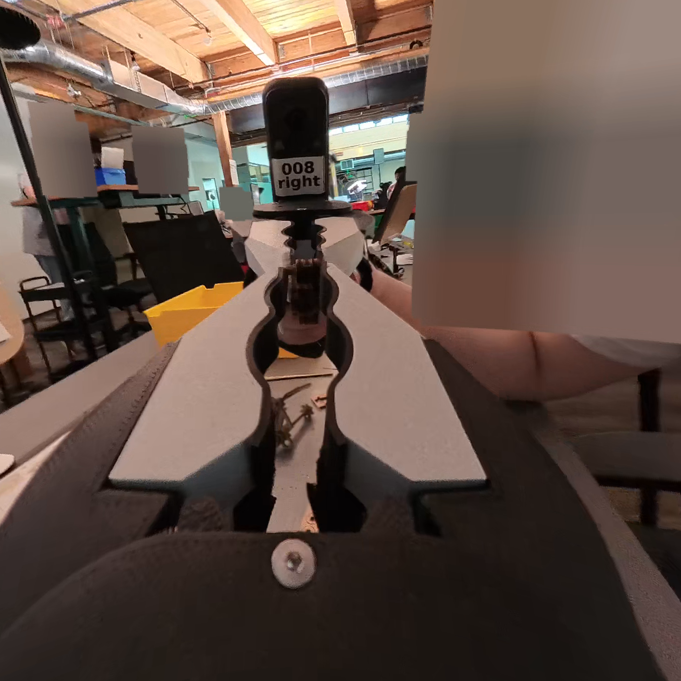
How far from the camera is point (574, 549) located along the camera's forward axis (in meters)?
0.062

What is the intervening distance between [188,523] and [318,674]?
0.026 metres

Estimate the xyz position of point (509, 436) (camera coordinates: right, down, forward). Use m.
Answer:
(0.031, 0.017, 0.077)

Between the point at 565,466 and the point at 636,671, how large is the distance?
1.139ft

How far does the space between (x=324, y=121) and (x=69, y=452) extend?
0.253 metres

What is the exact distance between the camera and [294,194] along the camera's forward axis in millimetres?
278

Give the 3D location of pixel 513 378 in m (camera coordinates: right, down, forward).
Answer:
(0.176, 0.034, 0.415)

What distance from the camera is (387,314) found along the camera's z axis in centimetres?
10.6

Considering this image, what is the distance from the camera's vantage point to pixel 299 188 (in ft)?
0.904

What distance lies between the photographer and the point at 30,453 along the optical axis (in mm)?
442

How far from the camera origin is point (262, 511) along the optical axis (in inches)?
12.82

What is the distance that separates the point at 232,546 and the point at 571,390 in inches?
17.09

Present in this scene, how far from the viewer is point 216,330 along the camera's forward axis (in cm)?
9.7

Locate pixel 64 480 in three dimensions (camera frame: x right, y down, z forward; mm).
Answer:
(-48, 24, 63)

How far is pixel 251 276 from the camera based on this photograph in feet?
0.769

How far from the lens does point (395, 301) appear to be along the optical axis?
1.112ft

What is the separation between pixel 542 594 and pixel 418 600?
0.72 inches

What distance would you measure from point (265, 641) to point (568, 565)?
0.043 metres
